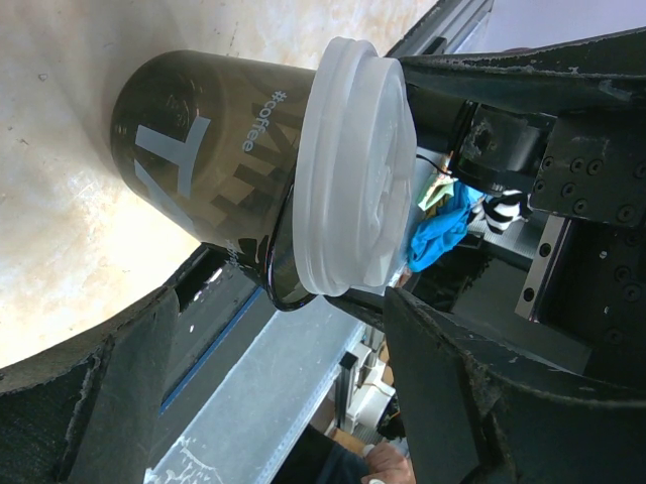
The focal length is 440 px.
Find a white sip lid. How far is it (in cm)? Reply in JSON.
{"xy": [358, 138], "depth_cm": 11.7}
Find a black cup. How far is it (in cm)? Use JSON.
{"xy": [207, 118], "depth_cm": 13.8}
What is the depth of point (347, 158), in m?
0.118
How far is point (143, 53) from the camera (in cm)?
17.3
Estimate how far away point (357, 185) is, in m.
0.119
